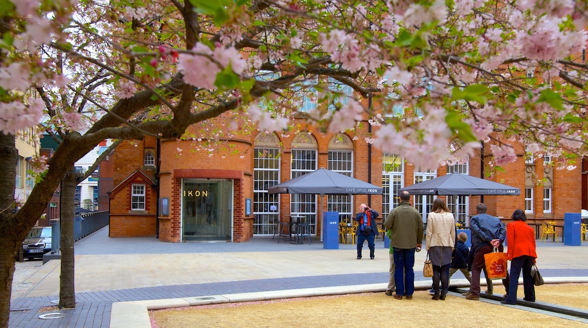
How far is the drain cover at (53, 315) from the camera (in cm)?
746.5
